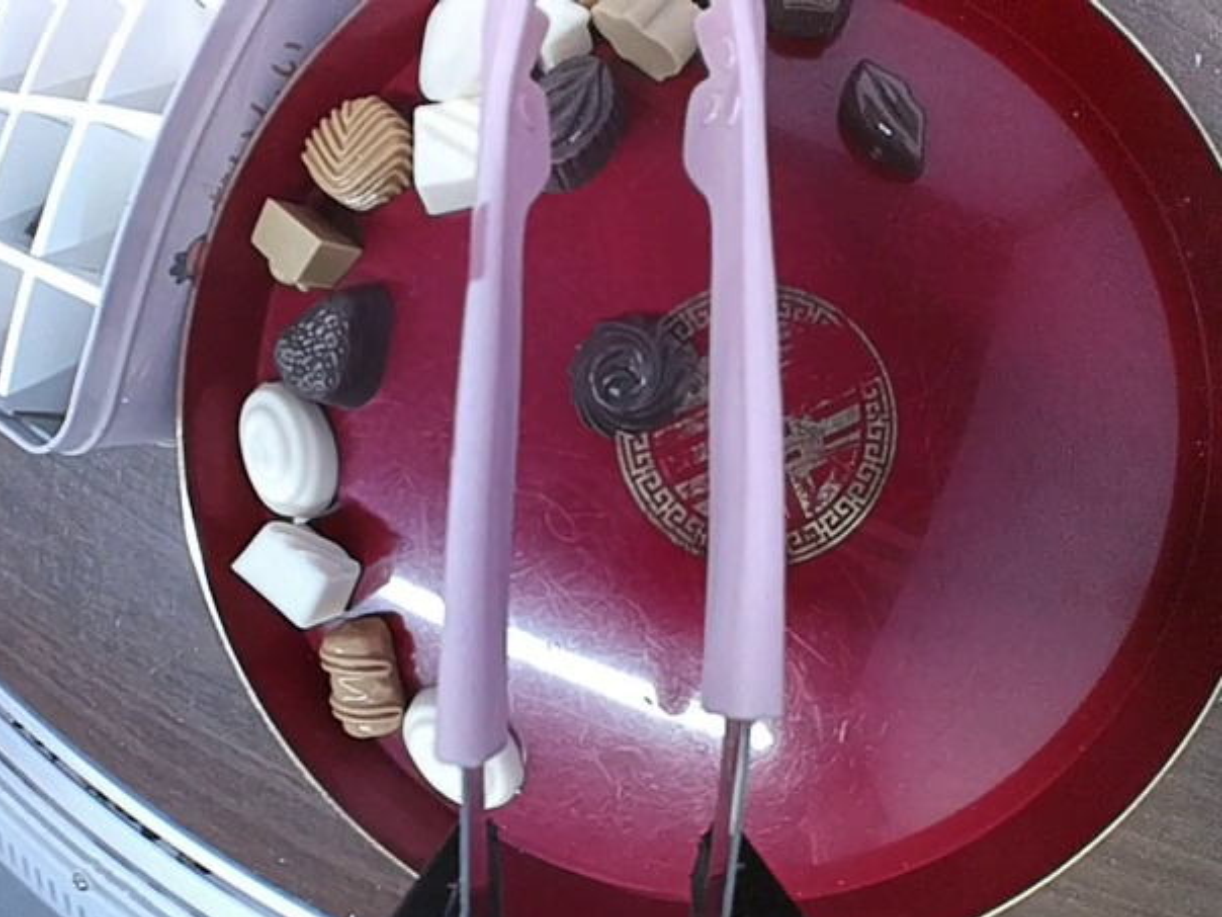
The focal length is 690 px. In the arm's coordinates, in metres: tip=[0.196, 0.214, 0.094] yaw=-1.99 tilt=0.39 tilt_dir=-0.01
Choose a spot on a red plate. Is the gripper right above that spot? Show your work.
Red plate: pixel (1004, 646)
Where the gripper would land: (647, 671)
Offset right in the picture: about 0.099 m
Offset up in the picture: about 0.004 m
Picture right, in the arm's axes = (cos(yaw), sin(yaw)) = (cos(-1.99), sin(-1.99)) = (-0.407, -0.913)
Picture up, in the arm's axes = (-sin(yaw), cos(yaw)) = (0.913, -0.407)
Move = offset right * picture right + offset up * picture up = 0.099 * (-0.407, -0.913) + 0.004 * (0.913, -0.407) = (-0.037, -0.092) m
New position = tip + move = (0.196, 0.214) + (-0.037, -0.092) = (0.159, 0.122) m
Distance to move = sqrt((-0.037)^2 + (-0.092)^2) = 0.099 m
Lined up (within 0.02 m)? 0.099 >= 0.02, so no
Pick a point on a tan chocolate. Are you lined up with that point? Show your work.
Tan chocolate: pixel (357, 156)
Where the gripper would land: (647, 671)
Offset right in the picture: about -0.068 m
Offset up in the picture: about 0.135 m
Picture right, in the arm's axes = (cos(yaw), sin(yaw)) = (cos(-1.99), sin(-1.99)) = (-0.407, -0.913)
Picture up, in the arm's axes = (-sin(yaw), cos(yaw)) = (0.913, -0.407)
Move = offset right * picture right + offset up * picture up = -0.068 * (-0.407, -0.913) + 0.135 * (0.913, -0.407) = (0.151, 0.007) m
New position = tip + move = (0.196, 0.214) + (0.151, 0.007) = (0.347, 0.221) m
Distance to move = sqrt(0.151^2 + 0.007^2) = 0.151 m
Lined up (within 0.02 m)? 0.151 >= 0.02, so no
